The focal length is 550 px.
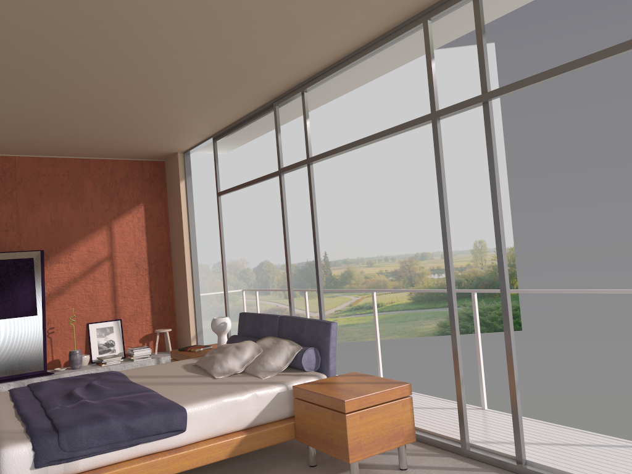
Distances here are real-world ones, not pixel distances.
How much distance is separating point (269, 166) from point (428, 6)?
21451 millimetres

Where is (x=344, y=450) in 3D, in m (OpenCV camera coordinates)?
(0.18, 1.32, 3.40)

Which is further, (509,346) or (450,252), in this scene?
(450,252)

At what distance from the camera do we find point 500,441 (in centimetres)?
382

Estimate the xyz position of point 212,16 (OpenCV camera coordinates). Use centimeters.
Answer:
(-71, -151, 374)

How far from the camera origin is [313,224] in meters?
5.31

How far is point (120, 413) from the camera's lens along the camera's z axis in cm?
338

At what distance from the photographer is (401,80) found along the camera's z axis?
24.6 meters

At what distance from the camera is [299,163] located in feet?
17.7

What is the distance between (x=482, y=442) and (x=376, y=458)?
29.8 inches

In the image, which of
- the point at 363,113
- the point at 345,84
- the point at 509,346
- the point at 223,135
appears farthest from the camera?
the point at 363,113

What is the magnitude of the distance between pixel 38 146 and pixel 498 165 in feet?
67.8

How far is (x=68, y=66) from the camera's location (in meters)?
4.42

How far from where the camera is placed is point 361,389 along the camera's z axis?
142 inches

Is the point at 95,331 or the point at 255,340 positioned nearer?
the point at 255,340

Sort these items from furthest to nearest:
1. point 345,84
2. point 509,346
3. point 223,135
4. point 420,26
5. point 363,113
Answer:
point 363,113 > point 223,135 > point 345,84 > point 420,26 > point 509,346

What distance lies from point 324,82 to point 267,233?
20044 millimetres

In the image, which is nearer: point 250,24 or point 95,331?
point 250,24

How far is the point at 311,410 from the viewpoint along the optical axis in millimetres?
3699

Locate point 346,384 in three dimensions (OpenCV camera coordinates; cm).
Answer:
(21, 103, 381)

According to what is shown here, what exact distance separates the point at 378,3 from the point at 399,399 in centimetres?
268

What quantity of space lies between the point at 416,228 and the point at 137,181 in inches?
694

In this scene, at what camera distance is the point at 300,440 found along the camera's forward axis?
3833 mm
